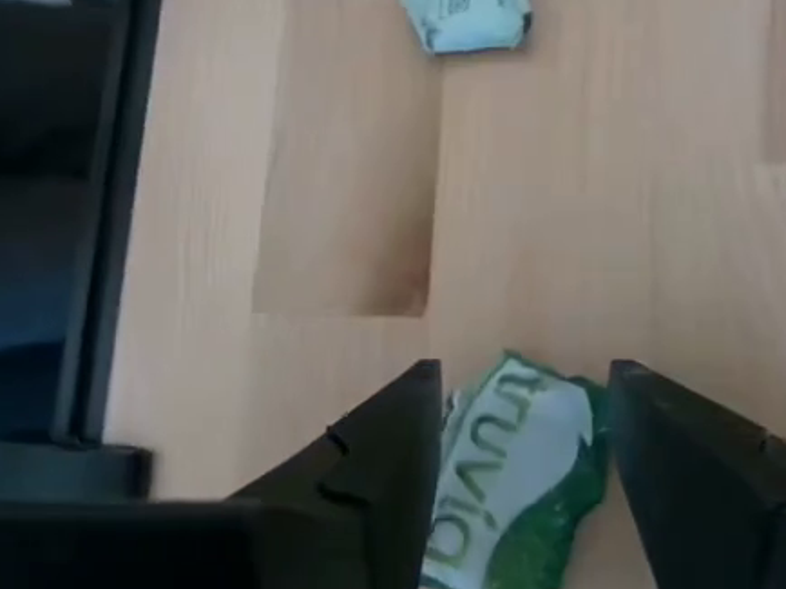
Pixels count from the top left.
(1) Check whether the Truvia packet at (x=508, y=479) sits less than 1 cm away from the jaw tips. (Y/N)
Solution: N
